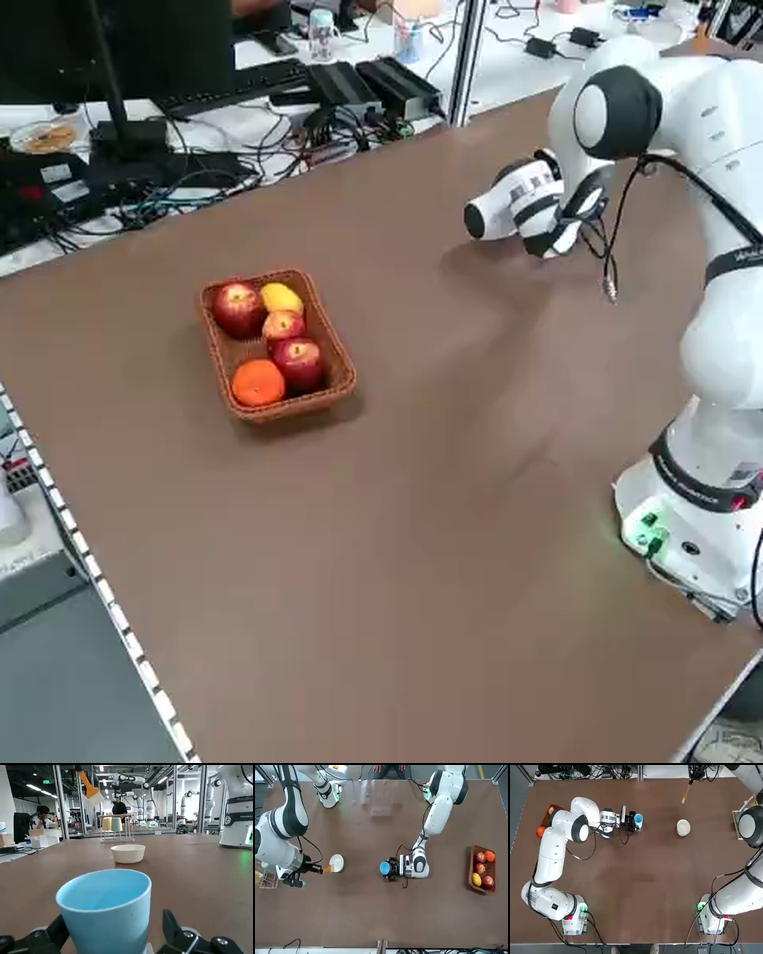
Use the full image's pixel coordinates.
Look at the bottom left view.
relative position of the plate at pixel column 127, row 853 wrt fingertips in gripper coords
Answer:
right: 0 inches, then up: 1 inch, then forward: 13 inches
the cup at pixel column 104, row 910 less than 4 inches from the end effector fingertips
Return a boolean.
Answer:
true
